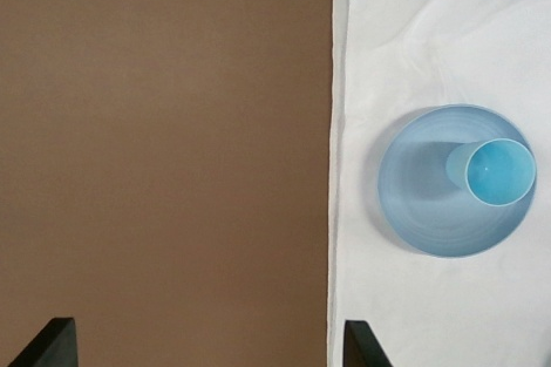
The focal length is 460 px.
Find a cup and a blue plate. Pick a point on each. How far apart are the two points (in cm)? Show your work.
Cup: at (496, 169), depth ≈ 54.7 cm
Blue plate: at (436, 217), depth ≈ 58.9 cm
Offset across the image ≈ 8.3 cm
Depth offset = 58.9 - 54.7 = 4.2 cm
Total distance = sqrt(offset across the image^2 + depth offset^2) = sqrt(8.3^2 + 4.2^2) = 9.3 cm
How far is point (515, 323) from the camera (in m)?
0.603
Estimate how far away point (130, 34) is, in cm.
59.5
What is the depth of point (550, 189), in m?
0.579
